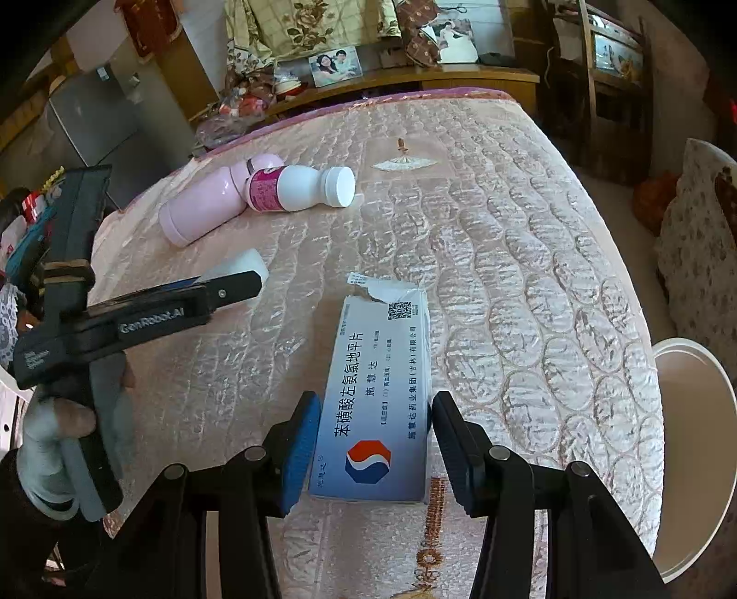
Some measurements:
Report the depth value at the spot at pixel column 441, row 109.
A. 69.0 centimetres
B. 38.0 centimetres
B
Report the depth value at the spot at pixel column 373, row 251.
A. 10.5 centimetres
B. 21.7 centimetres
B
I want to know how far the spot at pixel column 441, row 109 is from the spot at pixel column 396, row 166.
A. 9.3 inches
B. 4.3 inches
A
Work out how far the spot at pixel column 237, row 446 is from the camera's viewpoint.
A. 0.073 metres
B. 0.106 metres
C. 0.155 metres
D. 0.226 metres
C
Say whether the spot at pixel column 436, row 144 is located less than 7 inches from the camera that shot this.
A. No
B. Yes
A
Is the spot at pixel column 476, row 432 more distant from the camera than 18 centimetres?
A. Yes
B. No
B
